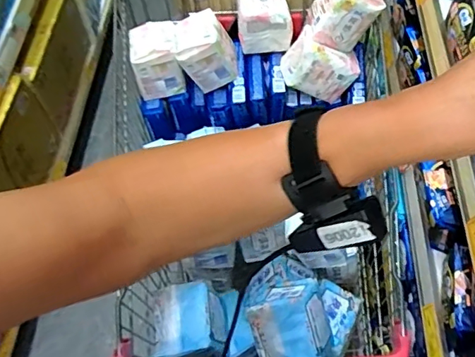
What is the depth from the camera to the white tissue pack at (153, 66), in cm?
97.2
